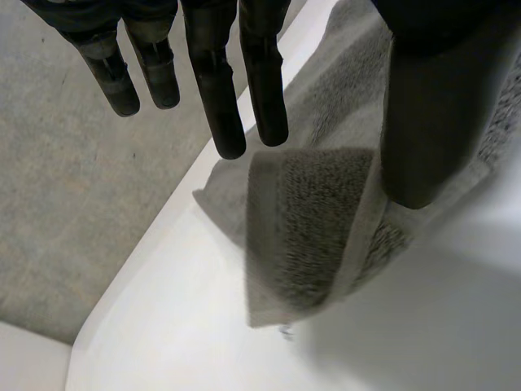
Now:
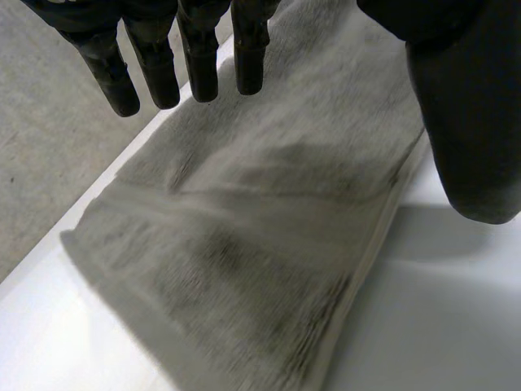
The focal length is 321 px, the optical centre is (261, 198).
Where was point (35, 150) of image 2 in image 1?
[149, 126]
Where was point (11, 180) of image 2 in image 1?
[134, 155]
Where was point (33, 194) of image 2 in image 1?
[152, 167]
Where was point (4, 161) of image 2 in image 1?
[127, 139]
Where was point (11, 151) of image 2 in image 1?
[131, 129]
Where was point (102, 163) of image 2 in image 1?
[206, 134]
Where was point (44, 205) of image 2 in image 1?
[161, 177]
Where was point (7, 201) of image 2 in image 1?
[132, 175]
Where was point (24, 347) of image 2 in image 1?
[187, 291]
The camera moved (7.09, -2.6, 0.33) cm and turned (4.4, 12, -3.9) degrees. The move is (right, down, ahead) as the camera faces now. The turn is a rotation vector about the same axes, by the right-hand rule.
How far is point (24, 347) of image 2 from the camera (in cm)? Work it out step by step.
Match in image 1: (187, 291)
Lens distortion: small
Without the rotation = (187, 291) rotated by (-4.4, -12, 3.9) degrees = (100, 319)
Shift in x = 100 - 24 = 76 px
Pixels from centre = 100 - 261 = -161 px
Depth = (focal length * move right - pixels from centre * move ahead) / shift = (321 * 7.09 - (-161) * 0.33) / 76 = (2275.89 - (-53.13)) / 76 = 2329.02 / 76 = 30.6 cm
